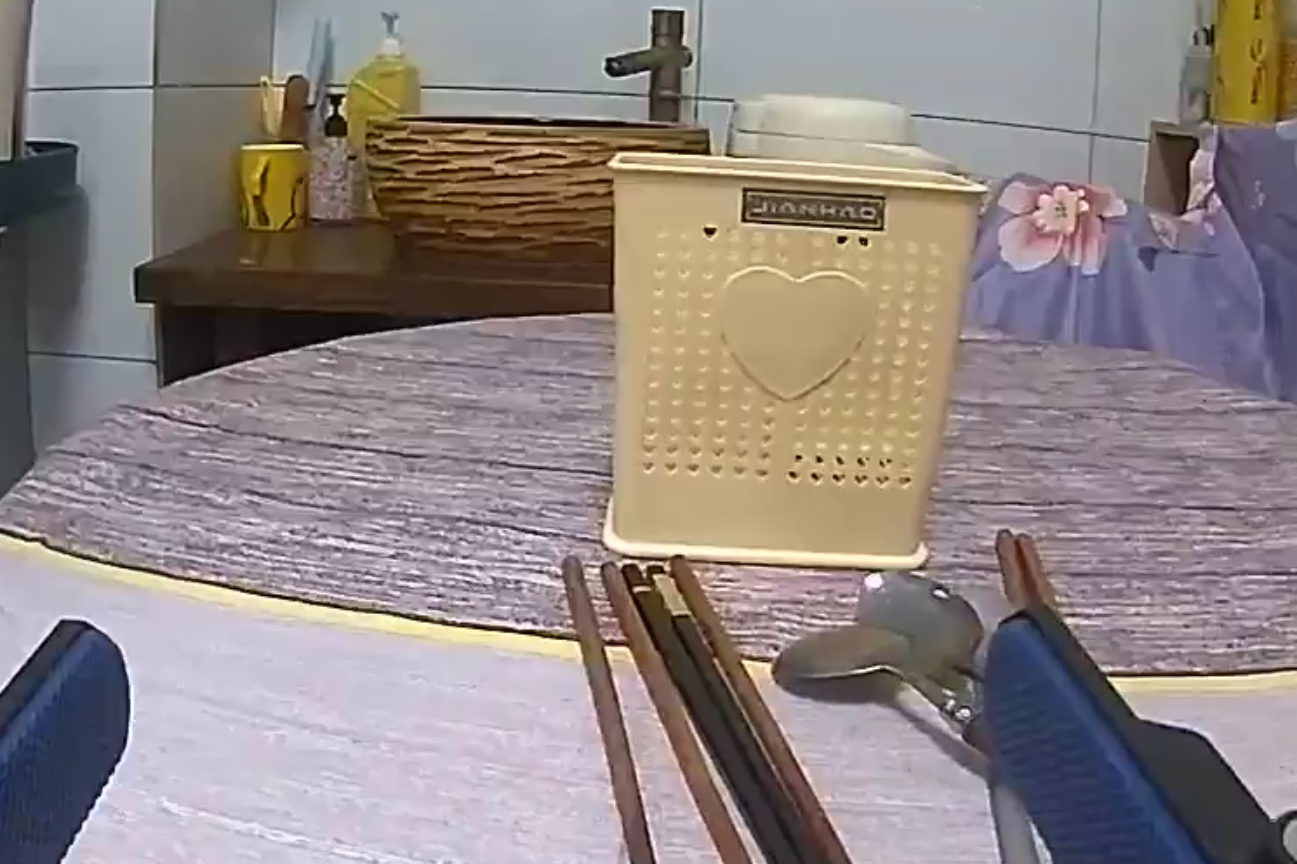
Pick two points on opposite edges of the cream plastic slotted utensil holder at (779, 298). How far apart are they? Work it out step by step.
Real size ≈ 12.9 cm
Edges: (618, 352), (951, 375)
Size in pixels = √((951 - 618)² + (375 - 352)²) = 334 px
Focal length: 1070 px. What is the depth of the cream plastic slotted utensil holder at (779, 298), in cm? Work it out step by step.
Distance from the camera = focal length · real size / size in pixels = 1070 · 12.9 / 334 = 41.3 cm
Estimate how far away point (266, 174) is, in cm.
128.7
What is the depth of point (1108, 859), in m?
0.08
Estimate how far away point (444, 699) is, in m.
0.31
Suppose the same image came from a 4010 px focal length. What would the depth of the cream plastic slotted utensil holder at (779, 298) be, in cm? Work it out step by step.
Distance from the camera = focal length · real size / size in pixels = 4010 · 12.9 / 334 = 154.9 cm
